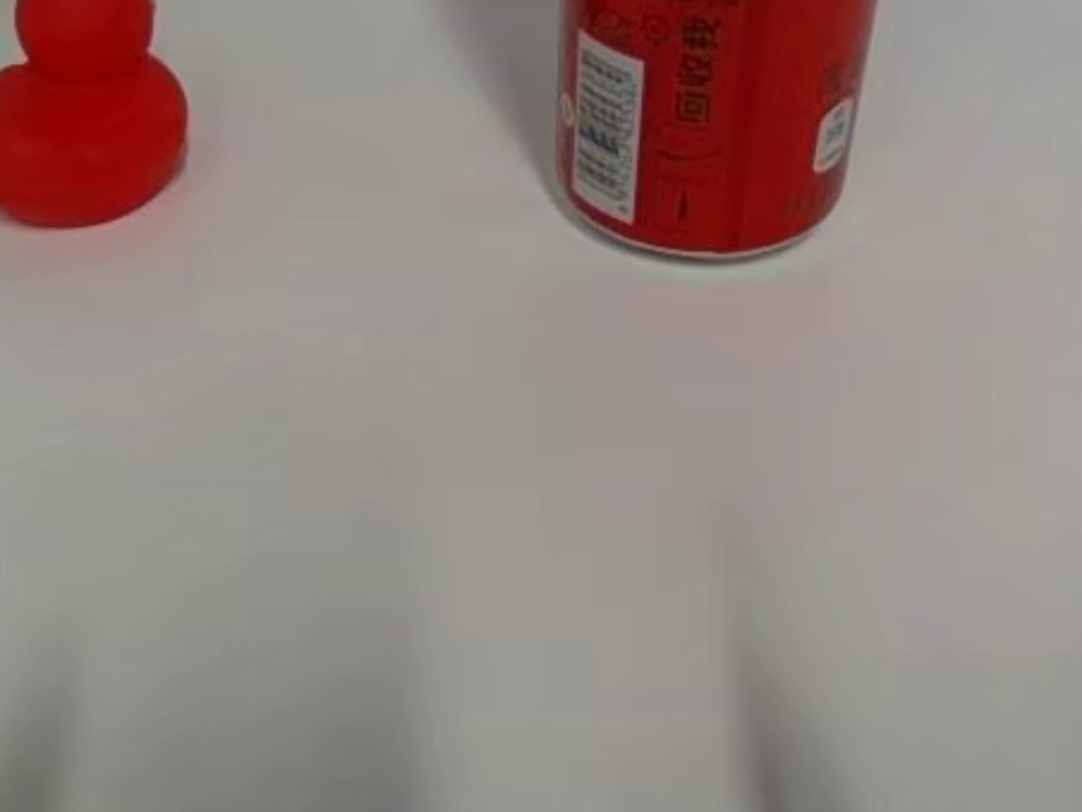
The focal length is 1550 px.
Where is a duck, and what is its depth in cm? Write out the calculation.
Position in the image: (68, 101)
Opposite edges: (17, 65), (185, 147)
Span in the image = sqrt((185 - 17)^2 + (147 - 65)^2) = 187 px
True span ≈ 3.5 cm
Depth = focal length * true span / span in the image = 1550 * 3.5 / 187 = 29.0 cm
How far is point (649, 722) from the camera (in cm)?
22.4
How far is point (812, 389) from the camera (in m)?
0.274
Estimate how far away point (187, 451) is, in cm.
26.6
